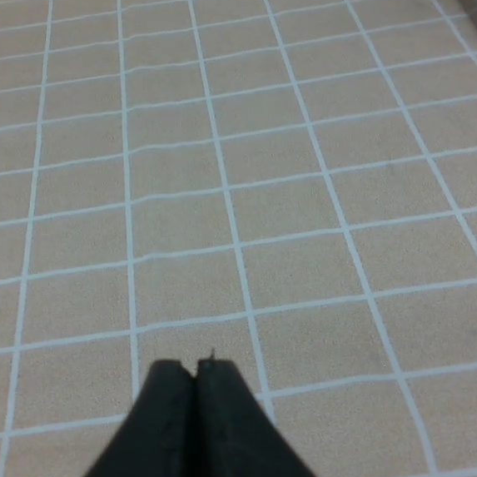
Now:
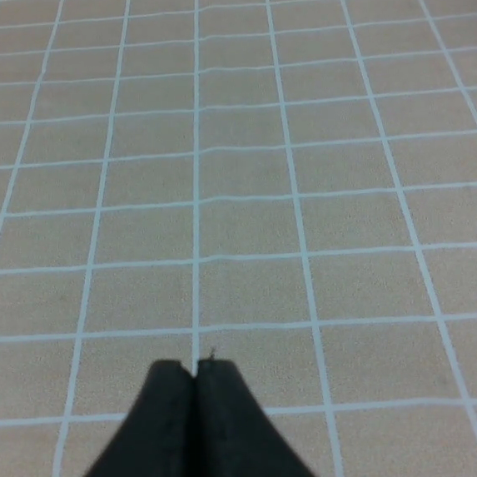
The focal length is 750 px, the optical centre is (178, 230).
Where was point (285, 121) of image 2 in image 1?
[211, 114]
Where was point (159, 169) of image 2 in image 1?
[89, 173]
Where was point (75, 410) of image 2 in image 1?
[15, 424]
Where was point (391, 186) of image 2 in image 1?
[318, 170]
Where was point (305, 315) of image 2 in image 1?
[240, 306]
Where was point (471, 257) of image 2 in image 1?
[398, 233]
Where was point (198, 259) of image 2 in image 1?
[132, 260]
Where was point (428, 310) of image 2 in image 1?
[358, 290]
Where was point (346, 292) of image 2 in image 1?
[279, 279]
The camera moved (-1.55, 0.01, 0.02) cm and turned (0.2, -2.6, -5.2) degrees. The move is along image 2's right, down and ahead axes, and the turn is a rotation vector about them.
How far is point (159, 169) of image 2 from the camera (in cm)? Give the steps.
Match in image 1: (89, 173)
Lens distortion: small
Without the rotation = (89, 173) rotated by (-0.2, 2.6, 5.2) degrees = (129, 170)
Parallax in x = 129 - 159 = -30 px
Pixels from centre = 129 - 178 = -49 px
Depth = (focal length * move right - pixels from centre * move ahead) / parallax = (750 * (-1.55) - (-49) * 0.02) / (-30) = (-1162.5 - (-0.98)) / (-30) = -1161.52 / (-30) = 38.7 cm
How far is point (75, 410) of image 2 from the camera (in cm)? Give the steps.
Match in image 1: (15, 424)
Lens distortion: small
Without the rotation = (15, 424) rotated by (-0.2, 2.6, 5.2) degrees = (33, 411)
Parallax in x = 33 - 75 = -42 px
Pixels from centre = 33 - 178 = -145 px
Depth = (focal length * move right - pixels from centre * move ahead) / parallax = (750 * (-1.55) - (-145) * 0.02) / (-42) = (-1162.5 - (-2.9)) / (-42) = -1159.6 / (-42) = 27.6 cm
